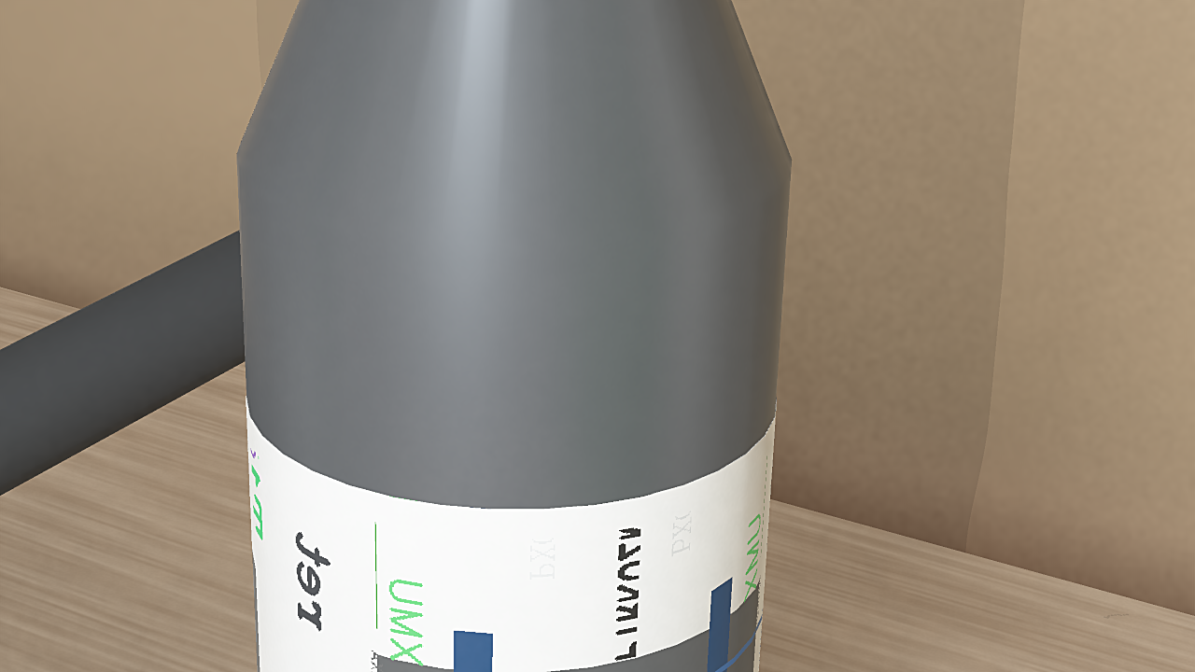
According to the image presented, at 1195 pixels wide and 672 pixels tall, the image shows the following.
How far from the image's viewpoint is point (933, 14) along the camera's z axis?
1.979 ft

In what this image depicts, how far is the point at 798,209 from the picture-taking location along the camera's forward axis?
0.65 m

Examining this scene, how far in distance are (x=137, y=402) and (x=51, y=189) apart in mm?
480

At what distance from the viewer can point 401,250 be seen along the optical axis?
253 millimetres

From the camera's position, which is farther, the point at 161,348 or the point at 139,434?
the point at 139,434

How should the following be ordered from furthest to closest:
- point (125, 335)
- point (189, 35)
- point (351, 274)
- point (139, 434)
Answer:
point (189, 35) > point (139, 434) > point (125, 335) > point (351, 274)

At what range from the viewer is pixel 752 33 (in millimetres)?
635

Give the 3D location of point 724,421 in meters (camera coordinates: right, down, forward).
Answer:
(0.017, 0.011, 0.273)

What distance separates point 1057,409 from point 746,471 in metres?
0.36

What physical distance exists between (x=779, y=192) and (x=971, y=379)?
37.6cm

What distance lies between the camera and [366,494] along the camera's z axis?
0.27 metres

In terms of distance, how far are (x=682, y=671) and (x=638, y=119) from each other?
0.08 metres

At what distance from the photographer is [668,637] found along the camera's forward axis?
0.916ft

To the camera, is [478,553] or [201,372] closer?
[478,553]

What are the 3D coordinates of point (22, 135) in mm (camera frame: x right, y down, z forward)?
(-225, -78, 810)

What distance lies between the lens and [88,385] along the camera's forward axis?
0.35m

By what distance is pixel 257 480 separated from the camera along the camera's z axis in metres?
0.29

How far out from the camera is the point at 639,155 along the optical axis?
25.4 centimetres

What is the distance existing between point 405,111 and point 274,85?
27 mm

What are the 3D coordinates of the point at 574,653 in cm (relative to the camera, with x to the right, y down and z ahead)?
(-0.3, 4.2, 27.3)

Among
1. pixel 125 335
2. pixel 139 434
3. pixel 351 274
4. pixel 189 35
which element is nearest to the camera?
pixel 351 274

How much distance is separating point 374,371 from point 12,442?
10.5 cm

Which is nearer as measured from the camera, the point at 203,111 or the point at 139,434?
the point at 139,434
